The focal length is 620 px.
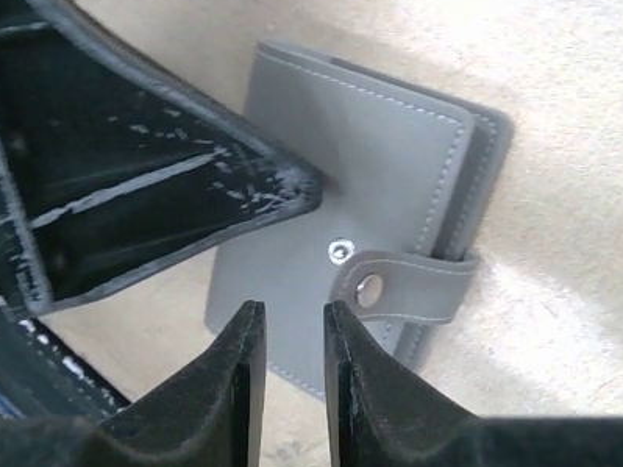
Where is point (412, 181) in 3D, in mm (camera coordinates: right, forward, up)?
(29, 175, 15)

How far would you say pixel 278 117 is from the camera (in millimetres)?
187

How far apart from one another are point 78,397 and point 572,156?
0.249 meters

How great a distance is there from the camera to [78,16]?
0.403 feet

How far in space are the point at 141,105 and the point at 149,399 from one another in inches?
3.15

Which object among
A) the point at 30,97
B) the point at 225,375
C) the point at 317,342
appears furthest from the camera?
the point at 317,342

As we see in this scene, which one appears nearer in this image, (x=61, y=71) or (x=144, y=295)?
(x=61, y=71)

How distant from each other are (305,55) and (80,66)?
0.081m

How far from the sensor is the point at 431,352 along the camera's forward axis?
20.5cm

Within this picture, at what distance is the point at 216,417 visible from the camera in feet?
0.257

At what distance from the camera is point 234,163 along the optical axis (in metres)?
0.160

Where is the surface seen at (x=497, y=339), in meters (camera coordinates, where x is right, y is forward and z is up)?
(0.058, 0.193, -0.033)

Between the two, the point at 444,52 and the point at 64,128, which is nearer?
the point at 64,128

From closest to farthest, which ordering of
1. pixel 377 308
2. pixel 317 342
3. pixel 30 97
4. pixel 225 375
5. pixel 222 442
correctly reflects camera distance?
pixel 222 442 → pixel 225 375 → pixel 30 97 → pixel 377 308 → pixel 317 342

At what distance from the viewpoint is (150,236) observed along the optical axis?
157 millimetres

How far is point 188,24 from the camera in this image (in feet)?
0.701

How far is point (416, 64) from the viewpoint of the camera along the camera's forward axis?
0.181 m

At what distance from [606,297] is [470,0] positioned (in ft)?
0.300

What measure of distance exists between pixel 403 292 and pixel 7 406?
0.258 metres

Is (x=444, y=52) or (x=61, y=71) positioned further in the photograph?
(x=444, y=52)

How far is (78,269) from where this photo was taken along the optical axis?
14.7 centimetres

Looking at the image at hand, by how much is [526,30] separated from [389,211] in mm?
61

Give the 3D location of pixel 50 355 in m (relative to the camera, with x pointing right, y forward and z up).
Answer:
(-0.130, 0.301, -0.061)
